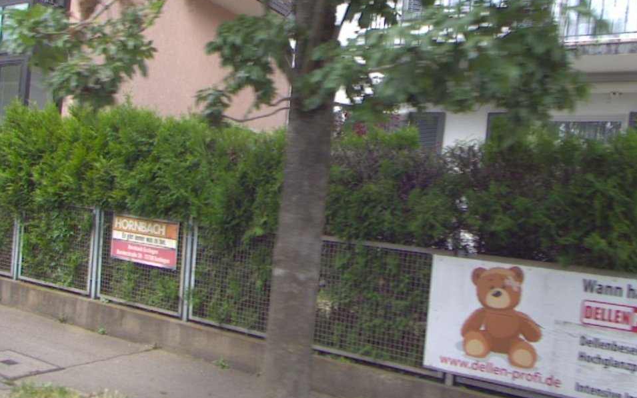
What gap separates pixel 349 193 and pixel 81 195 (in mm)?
3411

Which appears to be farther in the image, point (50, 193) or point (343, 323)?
point (50, 193)

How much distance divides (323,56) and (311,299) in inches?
38.5

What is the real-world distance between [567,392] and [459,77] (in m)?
3.60

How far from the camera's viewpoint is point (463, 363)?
5189 mm

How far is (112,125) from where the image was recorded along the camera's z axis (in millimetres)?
7103

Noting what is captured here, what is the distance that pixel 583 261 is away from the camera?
523cm

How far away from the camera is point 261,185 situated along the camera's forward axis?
6261 millimetres

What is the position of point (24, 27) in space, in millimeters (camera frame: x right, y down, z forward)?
(-933, -520, 2079)

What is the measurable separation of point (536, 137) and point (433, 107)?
1.61ft

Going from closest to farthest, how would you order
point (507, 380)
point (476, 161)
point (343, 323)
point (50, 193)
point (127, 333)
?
point (507, 380)
point (476, 161)
point (343, 323)
point (127, 333)
point (50, 193)

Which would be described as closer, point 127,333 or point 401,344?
point 401,344

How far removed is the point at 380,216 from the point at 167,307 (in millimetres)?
2669

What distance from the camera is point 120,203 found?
7175mm

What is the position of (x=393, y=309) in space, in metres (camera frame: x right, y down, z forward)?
(0.64, 0.92, 5.63)

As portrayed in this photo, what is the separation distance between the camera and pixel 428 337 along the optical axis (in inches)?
221

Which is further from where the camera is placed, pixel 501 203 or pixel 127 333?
pixel 127 333

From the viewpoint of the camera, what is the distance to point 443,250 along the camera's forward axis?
19.8ft

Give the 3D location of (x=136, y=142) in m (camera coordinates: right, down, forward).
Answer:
(-1.95, -0.58, 7.00)

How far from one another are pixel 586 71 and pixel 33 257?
7181mm

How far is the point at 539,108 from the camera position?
2.61 m

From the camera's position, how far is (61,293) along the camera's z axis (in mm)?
7734

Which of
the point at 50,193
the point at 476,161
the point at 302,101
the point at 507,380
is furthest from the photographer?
the point at 50,193
